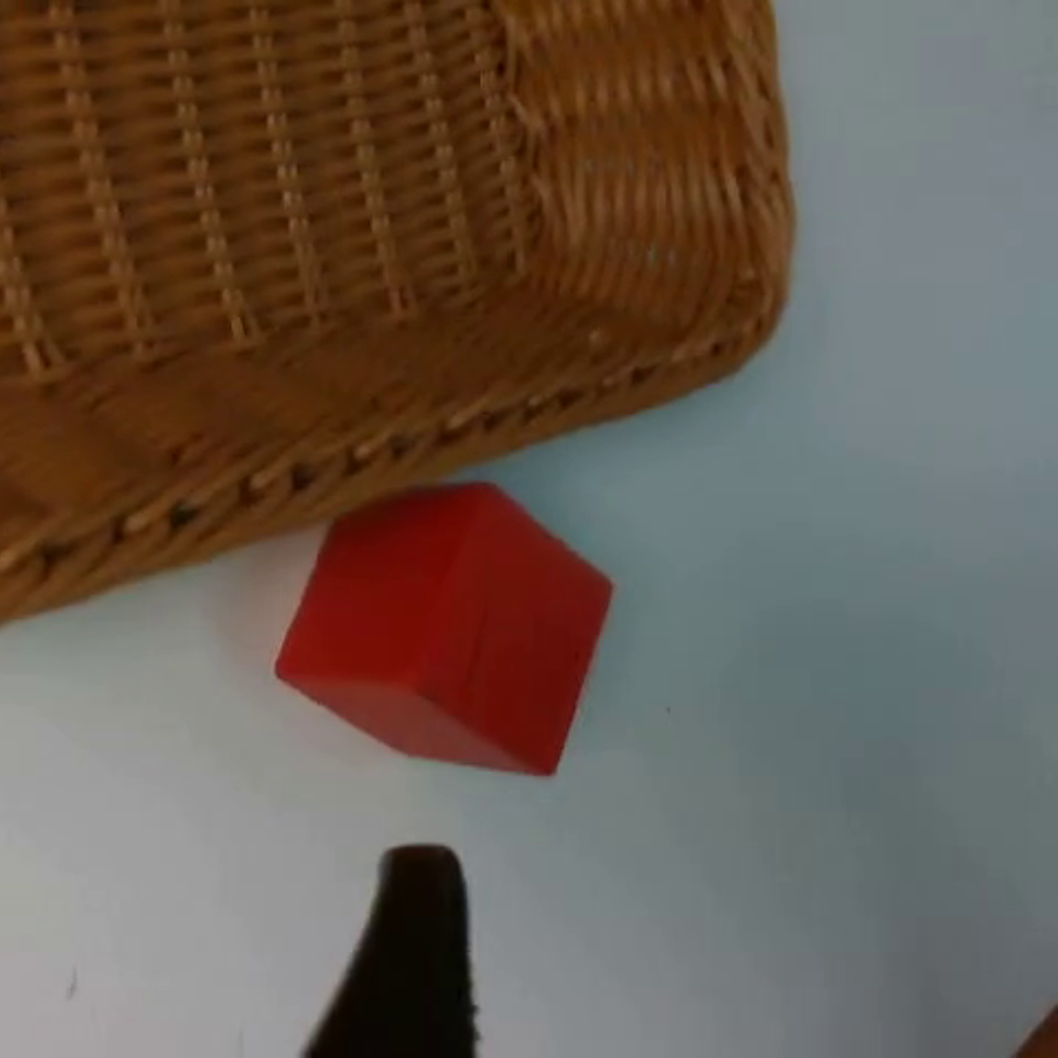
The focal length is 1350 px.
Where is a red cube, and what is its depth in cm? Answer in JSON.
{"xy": [448, 622], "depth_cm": 29.0}
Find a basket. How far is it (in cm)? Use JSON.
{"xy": [51, 303], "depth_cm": 28.6}
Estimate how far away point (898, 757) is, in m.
0.490
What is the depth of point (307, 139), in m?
0.329
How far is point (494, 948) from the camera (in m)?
0.363
